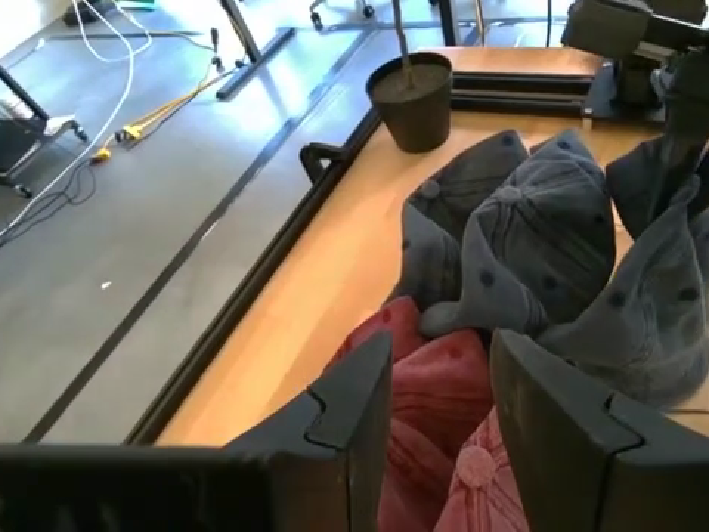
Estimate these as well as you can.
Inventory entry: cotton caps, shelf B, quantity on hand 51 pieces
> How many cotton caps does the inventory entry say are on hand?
51 pieces
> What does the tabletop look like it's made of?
It seems to be made of light-coloured wood.
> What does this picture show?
A gripper's dark jaws reach toward a pile of red and grey-blue caps on a wooden table, with a potted plant and a floor with cables beyond.
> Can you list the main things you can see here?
Caps, a potted plant, a wooden table, cables, gripper jaws
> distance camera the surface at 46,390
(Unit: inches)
70.8
